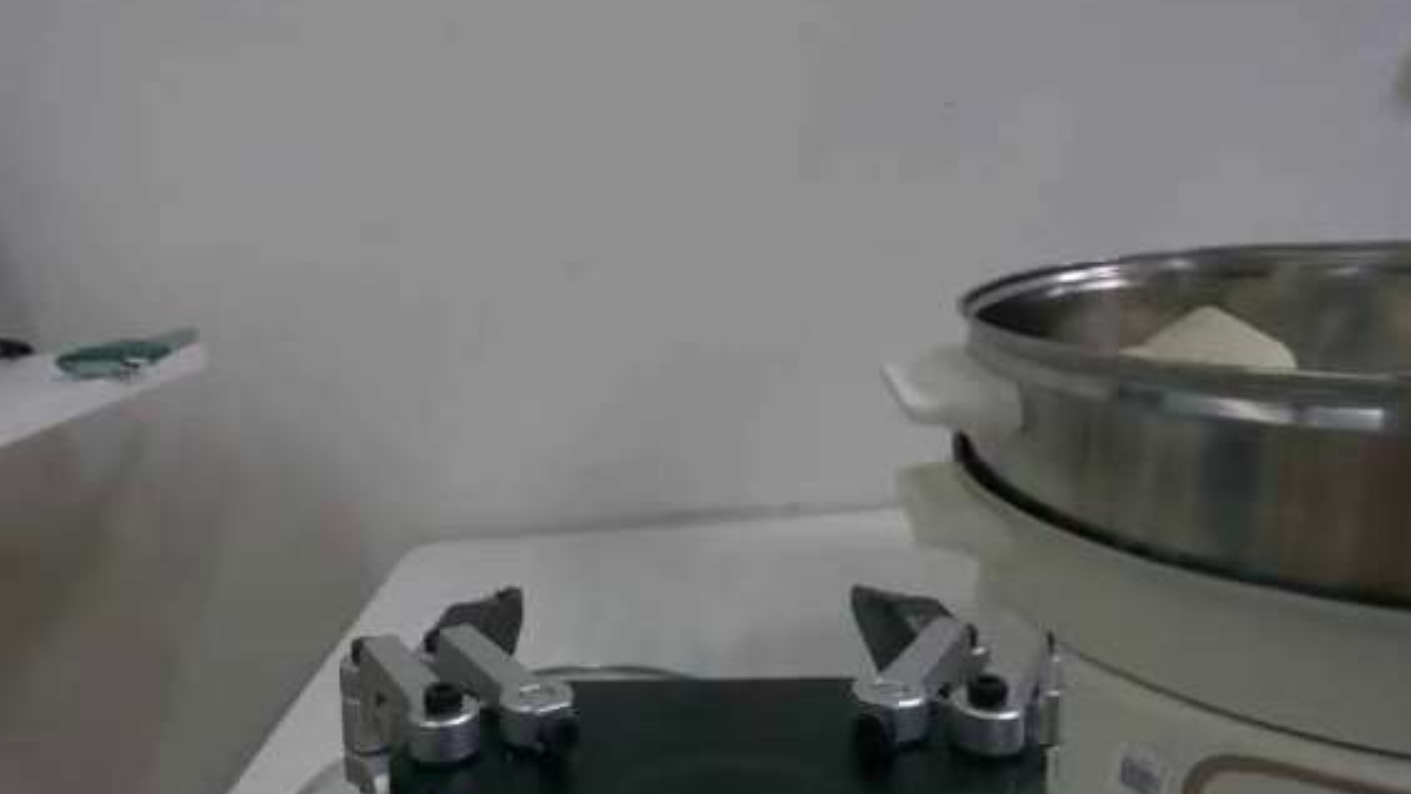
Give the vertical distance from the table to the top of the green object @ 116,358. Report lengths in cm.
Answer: 22.1
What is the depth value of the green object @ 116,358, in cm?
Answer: 51.6
